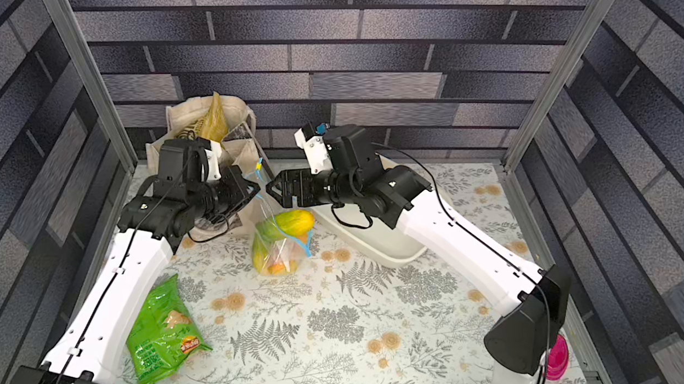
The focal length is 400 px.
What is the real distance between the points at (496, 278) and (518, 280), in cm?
2.5
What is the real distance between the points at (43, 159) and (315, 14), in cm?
68.6
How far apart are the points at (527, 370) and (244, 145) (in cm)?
63.7
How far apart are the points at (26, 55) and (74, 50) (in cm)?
16.3
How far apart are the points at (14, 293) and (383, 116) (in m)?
0.978
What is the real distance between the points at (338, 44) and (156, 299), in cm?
74.4
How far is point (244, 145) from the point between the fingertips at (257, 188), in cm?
14.0
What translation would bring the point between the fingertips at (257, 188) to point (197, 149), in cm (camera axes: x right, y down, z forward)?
-6.8, -5.2, -18.2
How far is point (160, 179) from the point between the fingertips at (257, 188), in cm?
22.8
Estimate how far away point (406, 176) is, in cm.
57.0
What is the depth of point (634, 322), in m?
0.812
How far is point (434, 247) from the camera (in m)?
0.544
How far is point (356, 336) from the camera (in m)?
0.891
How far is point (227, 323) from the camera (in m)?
0.913
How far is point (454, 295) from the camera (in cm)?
95.5
